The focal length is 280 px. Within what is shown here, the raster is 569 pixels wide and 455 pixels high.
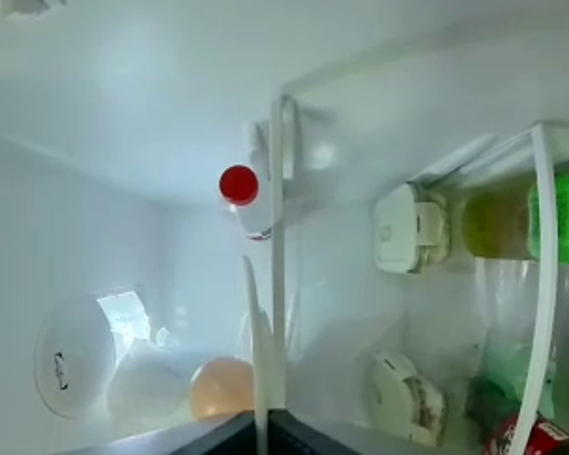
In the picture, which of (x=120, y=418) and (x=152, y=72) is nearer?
(x=152, y=72)

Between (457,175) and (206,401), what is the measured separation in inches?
13.35

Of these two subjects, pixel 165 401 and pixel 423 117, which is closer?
pixel 423 117

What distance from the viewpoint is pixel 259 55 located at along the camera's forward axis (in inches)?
5.68

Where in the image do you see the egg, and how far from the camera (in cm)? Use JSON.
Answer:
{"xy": [218, 388], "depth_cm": 11.7}

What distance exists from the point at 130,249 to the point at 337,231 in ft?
1.033

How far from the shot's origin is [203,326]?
442 mm

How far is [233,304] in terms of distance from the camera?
1.462 feet

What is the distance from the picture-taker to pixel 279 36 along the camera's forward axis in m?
0.131

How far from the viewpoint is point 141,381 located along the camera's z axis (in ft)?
0.793

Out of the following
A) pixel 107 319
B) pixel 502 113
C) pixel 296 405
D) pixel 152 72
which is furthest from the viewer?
pixel 296 405

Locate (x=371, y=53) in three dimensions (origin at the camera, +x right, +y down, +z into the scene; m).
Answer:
(0.047, -0.094, 0.143)

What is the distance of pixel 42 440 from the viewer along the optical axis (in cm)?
15.1

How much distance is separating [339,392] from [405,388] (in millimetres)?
171

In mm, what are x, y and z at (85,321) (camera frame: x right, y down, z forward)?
(-203, 89, 237)

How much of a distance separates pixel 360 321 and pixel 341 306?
4.0 cm

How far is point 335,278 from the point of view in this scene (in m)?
0.448

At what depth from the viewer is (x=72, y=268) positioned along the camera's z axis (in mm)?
238

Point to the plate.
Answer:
[261, 352]
